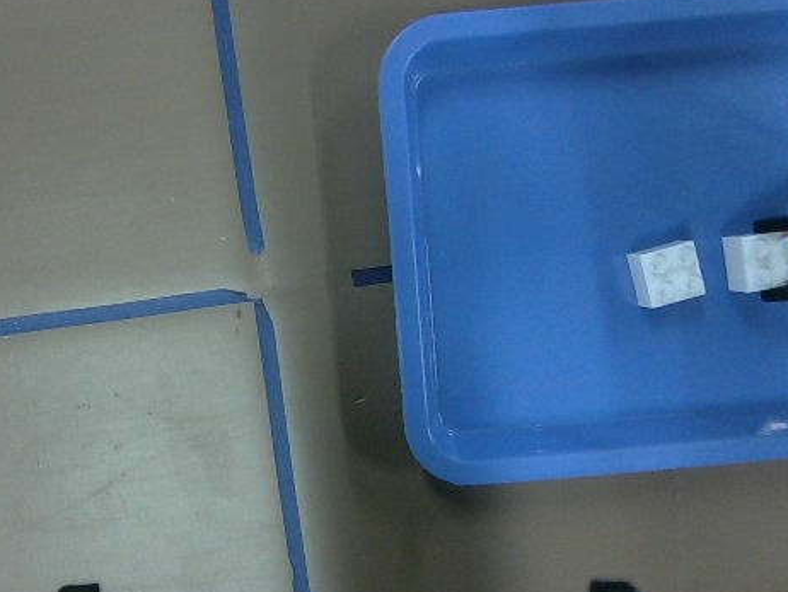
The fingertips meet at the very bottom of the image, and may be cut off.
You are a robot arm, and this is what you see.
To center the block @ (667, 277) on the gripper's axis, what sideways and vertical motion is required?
right 0.207 m, up 0.043 m
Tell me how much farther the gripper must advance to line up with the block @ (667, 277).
0.300 m
